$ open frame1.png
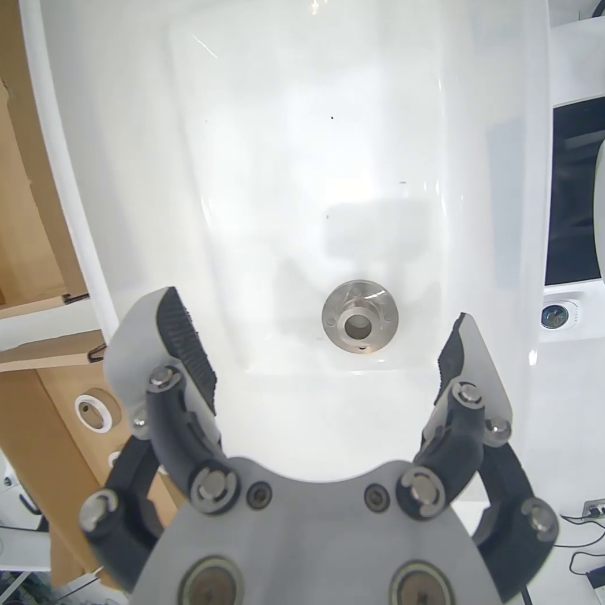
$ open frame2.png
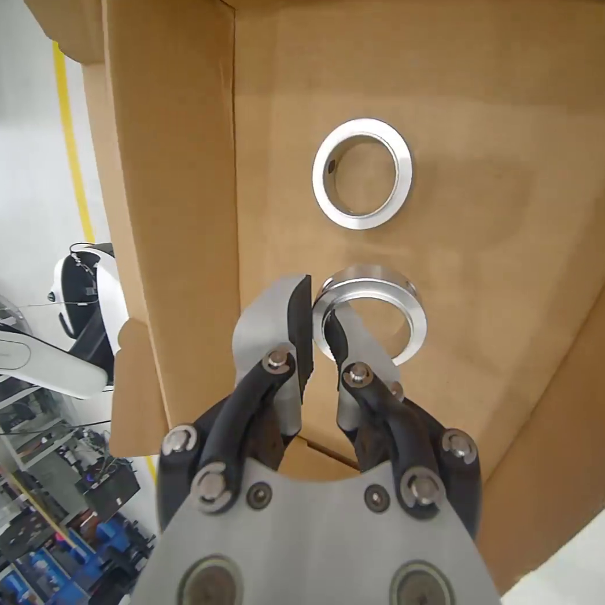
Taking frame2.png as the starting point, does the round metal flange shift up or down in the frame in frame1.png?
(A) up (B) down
B

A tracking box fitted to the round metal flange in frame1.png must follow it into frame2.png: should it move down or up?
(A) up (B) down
A

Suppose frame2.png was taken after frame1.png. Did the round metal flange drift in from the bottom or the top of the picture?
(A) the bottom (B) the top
A

